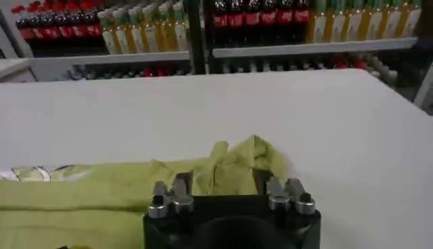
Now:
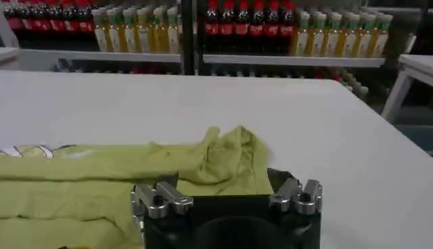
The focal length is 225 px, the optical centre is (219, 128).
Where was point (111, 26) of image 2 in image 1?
[118, 27]
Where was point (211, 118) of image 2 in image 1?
[220, 124]
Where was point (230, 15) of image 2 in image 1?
[239, 4]
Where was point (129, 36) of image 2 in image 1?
[136, 36]
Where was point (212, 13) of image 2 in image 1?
[220, 4]
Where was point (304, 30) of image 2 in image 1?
[321, 14]
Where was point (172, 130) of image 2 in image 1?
[178, 142]
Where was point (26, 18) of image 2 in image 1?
[37, 27]
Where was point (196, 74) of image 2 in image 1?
[207, 70]
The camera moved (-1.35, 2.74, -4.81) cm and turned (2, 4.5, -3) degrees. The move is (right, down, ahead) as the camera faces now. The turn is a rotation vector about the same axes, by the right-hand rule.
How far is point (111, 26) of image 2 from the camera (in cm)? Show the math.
Same point in image 1: (118, 27)
Lens distortion: small
Without the rotation = (118, 27) rotated by (-2, -4.5, 3) degrees = (103, 27)
Disparity in x = 103 − 111 = -8 px, too small to triangulate
Depth by eye ≈ 108.9 cm
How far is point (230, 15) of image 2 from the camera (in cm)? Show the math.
Same point in image 1: (239, 4)
Lens distortion: small
Without the rotation = (239, 4) rotated by (-2, -4.5, 3) degrees = (227, 15)
Disparity in x = 227 − 230 = -3 px, too small to triangulate
Depth by eye ≈ 105.1 cm
